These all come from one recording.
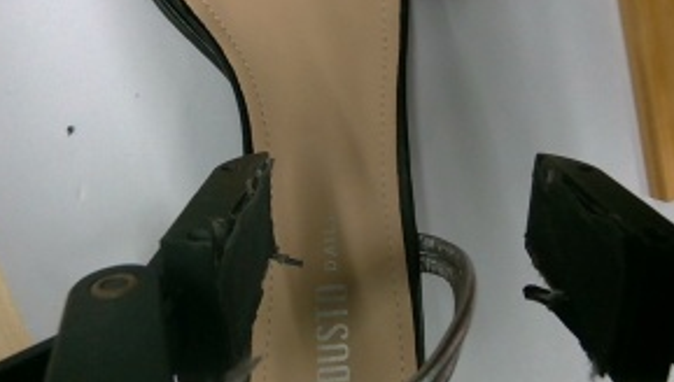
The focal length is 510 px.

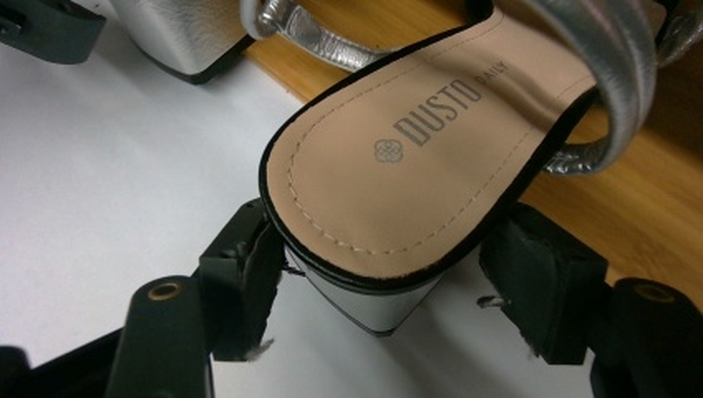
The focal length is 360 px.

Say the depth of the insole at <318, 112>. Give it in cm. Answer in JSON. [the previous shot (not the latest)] {"result_cm": 14.6}
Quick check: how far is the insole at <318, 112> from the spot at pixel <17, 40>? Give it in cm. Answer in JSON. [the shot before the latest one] {"result_cm": 9.6}
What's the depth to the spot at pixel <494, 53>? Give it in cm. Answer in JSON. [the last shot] {"result_cm": 9.6}
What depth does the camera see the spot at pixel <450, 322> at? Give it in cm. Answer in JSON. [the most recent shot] {"result_cm": 13.0}
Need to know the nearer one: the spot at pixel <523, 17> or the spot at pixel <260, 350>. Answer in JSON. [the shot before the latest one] {"result": "spot at pixel <260, 350>"}
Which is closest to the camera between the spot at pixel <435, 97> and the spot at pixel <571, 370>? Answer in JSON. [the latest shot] {"result": "spot at pixel <435, 97>"}
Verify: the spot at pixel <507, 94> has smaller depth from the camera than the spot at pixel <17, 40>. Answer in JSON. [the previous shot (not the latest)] {"result": false}
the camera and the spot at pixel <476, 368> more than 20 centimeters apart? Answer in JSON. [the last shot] {"result": false}
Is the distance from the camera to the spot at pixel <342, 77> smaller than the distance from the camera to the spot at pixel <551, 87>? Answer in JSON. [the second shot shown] {"result": false}
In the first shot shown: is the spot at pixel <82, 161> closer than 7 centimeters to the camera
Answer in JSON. {"result": false}
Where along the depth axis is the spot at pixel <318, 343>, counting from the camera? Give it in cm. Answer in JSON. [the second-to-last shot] {"result_cm": 13.9}
